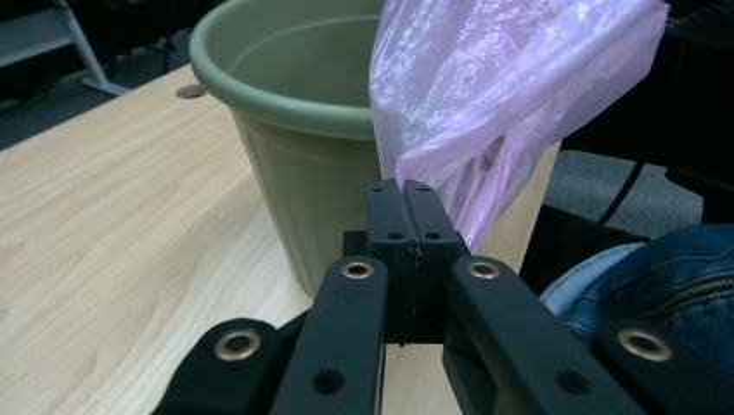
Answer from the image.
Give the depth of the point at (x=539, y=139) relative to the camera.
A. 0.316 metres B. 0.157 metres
B. 0.157 metres
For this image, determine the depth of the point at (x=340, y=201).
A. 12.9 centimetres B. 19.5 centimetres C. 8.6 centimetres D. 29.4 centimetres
B. 19.5 centimetres
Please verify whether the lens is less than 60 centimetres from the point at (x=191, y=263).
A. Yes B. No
A. Yes
